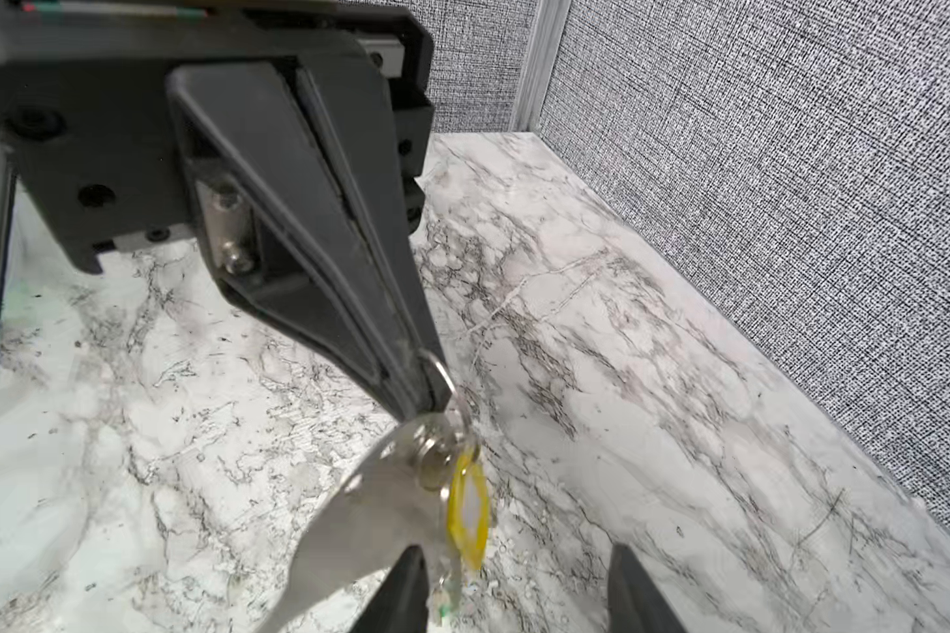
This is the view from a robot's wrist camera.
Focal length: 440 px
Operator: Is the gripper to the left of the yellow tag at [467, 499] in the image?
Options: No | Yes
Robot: No
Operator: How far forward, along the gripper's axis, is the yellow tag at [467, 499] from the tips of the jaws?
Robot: 1.3 cm
